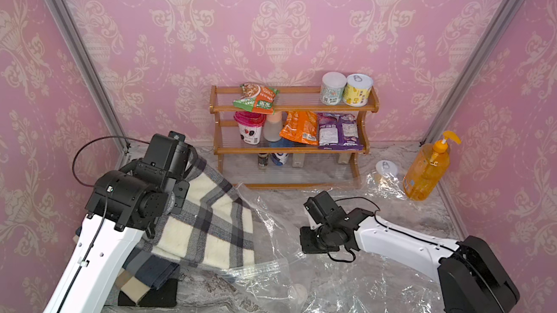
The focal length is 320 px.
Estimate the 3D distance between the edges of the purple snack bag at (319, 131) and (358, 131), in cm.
12.7
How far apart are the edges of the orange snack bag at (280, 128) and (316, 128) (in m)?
0.123
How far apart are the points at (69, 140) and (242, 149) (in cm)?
51.1
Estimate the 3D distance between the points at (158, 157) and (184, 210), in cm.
26.8
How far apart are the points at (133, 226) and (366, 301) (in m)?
0.688
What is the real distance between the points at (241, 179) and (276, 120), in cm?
27.1
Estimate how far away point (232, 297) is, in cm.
86.6
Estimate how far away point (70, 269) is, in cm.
39.6
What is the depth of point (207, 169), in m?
0.751
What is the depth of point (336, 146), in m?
0.978
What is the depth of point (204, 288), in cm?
88.3
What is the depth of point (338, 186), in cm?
106.9
